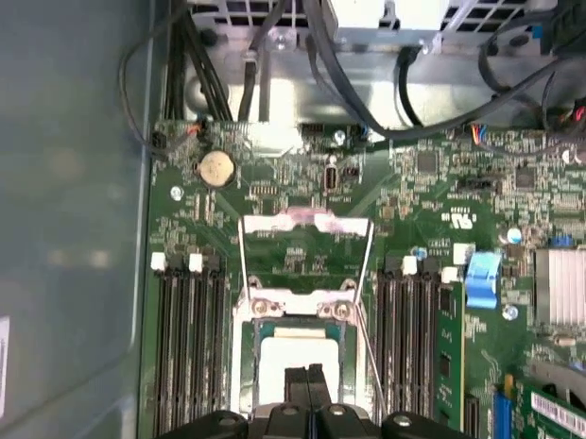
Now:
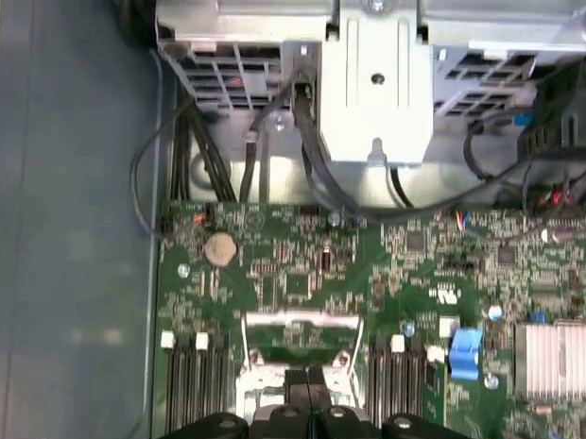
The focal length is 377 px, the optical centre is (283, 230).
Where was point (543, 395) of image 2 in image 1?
[568, 324]
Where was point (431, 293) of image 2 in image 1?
[444, 217]
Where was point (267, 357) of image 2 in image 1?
[267, 284]
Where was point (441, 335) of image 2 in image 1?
[456, 262]
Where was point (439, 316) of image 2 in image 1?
[453, 242]
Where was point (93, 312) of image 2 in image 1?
[72, 201]
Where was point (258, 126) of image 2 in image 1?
[258, 45]
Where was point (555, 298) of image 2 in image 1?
[578, 223]
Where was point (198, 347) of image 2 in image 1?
[191, 270]
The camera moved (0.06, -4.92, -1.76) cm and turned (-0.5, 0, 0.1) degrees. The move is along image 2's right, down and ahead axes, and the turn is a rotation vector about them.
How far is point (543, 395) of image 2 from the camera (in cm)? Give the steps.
Same point in image 1: (568, 324)
Lens distortion: small
With the camera's turn undone = (568, 324) rotated by (0.5, 0, -0.1) degrees = (568, 320)
Shift in y = 320 - 395 = -75 px
Pixels from centre = 320 - 230 = 90 px
Depth = (focal length * move down - pixels from centre * move ahead) / shift = (377 * (-4.92) - 90 * (-1.76)) / (-75) = (-1854.84 - (-158.4)) / (-75) = -1696.44 / (-75) = 22.6 cm
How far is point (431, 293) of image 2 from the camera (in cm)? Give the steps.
Same point in image 1: (444, 217)
Lens distortion: small
With the camera's turn undone = (444, 217) rotated by (0.5, 0, -0.1) degrees = (444, 213)
Shift in y = 213 - 293 = -80 px
Pixels from centre = 213 - 230 = -17 px
Depth = (focal length * move down - pixels from centre * move ahead) / shift = (377 * (-4.92) - (-17) * (-1.76)) / (-80) = (-1854.84 - 29.92) / (-80) = -1884.76 / (-80) = 23.6 cm
